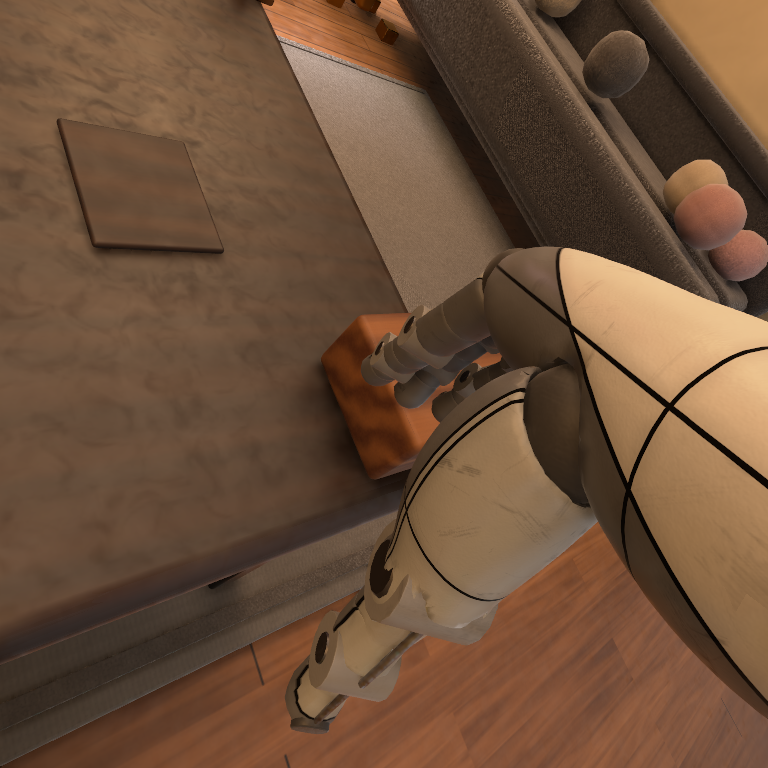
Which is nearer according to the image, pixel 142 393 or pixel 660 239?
pixel 142 393

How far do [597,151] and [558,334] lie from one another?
2367 millimetres

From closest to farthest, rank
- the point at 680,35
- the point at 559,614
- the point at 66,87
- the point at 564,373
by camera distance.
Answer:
the point at 564,373 < the point at 66,87 < the point at 559,614 < the point at 680,35

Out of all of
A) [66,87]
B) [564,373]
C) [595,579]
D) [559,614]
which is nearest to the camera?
[564,373]

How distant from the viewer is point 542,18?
9.346ft

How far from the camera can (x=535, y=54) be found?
7.398 ft

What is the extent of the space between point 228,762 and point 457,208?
235.1cm

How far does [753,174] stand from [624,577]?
189.9 cm

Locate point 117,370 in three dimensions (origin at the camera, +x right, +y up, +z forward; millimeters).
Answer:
(-227, 12, 444)

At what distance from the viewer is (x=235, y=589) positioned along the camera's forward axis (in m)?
1.163

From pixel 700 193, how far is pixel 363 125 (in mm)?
1474

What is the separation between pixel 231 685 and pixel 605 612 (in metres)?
1.348

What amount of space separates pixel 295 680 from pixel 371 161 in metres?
2.453

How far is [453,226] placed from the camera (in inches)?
97.81

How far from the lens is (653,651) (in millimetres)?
1890

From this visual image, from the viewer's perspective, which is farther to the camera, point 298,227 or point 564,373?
point 298,227

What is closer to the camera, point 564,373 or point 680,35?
point 564,373

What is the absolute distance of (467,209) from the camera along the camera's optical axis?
104.22 inches

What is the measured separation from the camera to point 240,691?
1.097 m

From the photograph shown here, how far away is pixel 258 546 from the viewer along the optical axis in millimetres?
444

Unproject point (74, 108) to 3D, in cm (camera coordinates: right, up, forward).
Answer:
(-32.7, 29.1, 55.1)

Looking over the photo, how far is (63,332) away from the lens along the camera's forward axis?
0.434m

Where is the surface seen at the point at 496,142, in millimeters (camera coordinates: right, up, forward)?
(524, 1124, 2424)
